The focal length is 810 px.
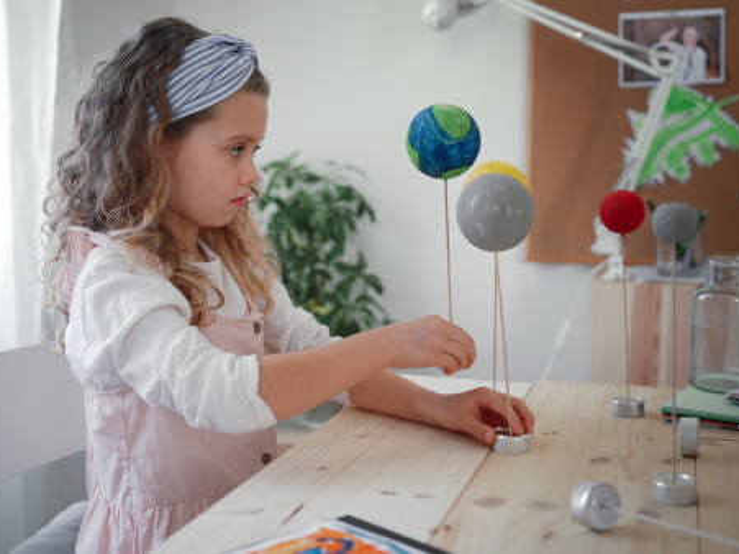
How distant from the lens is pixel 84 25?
2388 millimetres

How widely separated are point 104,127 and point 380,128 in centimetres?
165

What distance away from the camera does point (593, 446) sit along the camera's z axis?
0.95 meters

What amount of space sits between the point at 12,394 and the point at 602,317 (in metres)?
1.52

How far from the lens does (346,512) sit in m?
0.75

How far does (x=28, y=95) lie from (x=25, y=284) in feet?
1.46

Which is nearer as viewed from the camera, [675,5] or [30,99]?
[30,99]

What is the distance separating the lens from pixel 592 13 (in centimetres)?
245

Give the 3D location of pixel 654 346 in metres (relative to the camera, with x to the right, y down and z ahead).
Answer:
(0.76, 0.19, 2.13)

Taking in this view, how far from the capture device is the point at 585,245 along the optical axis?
2518mm

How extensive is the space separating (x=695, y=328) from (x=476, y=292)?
4.70 feet

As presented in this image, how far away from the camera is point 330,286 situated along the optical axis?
2.78m

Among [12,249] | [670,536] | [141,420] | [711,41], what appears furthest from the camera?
[711,41]

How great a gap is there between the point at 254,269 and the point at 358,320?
4.07ft

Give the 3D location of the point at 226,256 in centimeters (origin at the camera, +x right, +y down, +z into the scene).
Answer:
(-22, -3, 127)

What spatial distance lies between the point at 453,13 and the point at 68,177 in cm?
169

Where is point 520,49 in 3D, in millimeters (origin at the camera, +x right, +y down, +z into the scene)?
(480, -722, 2553)

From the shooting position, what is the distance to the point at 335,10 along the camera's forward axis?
8.99 feet

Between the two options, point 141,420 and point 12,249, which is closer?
point 141,420

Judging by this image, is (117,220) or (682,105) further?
(682,105)

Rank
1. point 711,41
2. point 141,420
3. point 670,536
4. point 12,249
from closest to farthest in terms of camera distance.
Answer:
point 670,536, point 141,420, point 12,249, point 711,41

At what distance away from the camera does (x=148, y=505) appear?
1.08 m

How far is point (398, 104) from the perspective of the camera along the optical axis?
2.69 meters
